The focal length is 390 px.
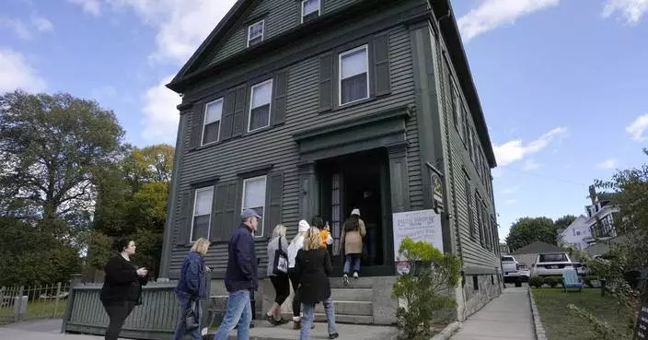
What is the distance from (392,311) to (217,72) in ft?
34.4

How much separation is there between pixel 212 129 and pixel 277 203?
457 centimetres

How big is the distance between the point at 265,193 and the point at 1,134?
2606 cm

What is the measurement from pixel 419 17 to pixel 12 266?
25811 millimetres

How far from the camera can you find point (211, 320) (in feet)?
24.1

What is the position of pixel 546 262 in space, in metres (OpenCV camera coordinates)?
(11.79, 4.88, 20.48)

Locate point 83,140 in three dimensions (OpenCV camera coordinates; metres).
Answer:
(-18.58, -2.27, 29.80)

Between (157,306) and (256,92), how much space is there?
24.8ft

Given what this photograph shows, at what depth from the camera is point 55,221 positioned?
26.2m

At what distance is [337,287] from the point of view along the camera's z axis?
7781mm

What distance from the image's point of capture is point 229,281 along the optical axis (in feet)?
16.0

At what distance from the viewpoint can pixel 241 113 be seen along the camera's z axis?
12.5 m

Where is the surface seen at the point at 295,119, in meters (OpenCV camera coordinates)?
(-0.80, -1.44, 10.95)

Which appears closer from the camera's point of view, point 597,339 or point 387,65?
point 597,339

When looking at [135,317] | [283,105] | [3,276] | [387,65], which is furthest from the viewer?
[3,276]

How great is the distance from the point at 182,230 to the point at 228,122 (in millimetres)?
3836

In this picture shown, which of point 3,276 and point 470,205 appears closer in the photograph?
point 470,205

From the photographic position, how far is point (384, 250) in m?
8.54

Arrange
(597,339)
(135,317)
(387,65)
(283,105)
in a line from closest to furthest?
(597,339), (135,317), (387,65), (283,105)

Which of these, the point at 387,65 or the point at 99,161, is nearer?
the point at 387,65

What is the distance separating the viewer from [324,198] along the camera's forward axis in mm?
9883

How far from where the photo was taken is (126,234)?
3306 cm

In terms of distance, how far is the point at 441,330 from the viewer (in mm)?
6188
